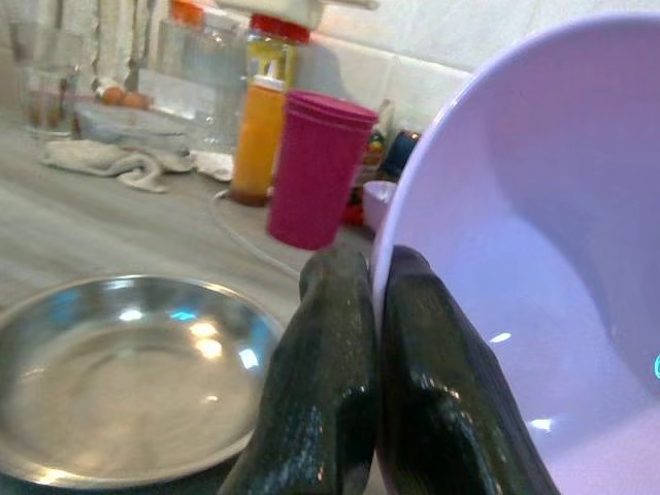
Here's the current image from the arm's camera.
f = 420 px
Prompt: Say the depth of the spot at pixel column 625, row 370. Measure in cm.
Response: 13.5 cm.

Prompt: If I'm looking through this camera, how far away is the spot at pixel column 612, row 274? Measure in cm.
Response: 13.3 cm.

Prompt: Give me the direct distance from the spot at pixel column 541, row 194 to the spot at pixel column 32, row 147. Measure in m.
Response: 0.651 m.

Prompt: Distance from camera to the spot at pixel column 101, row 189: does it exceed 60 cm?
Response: No.

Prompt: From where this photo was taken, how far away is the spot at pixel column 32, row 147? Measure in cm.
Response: 56.2 cm.

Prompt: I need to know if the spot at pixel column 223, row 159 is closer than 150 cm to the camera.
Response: Yes.

